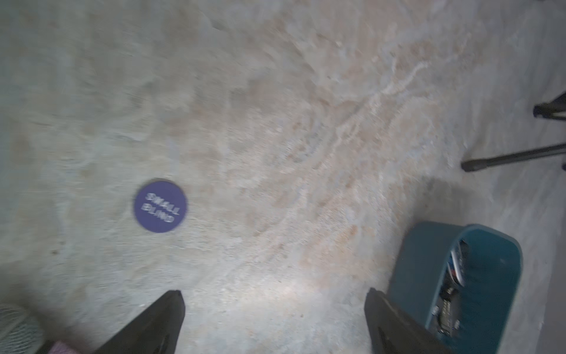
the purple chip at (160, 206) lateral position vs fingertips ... 11 cm left
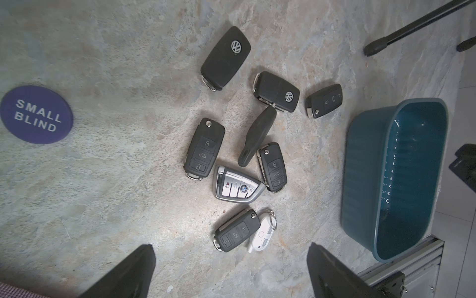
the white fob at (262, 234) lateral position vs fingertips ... 4 cm right
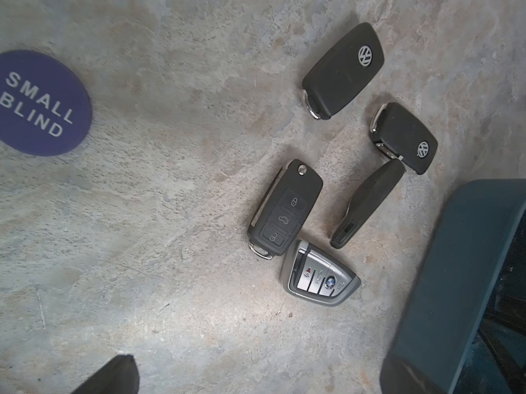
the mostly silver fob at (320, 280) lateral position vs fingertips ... 5 cm right
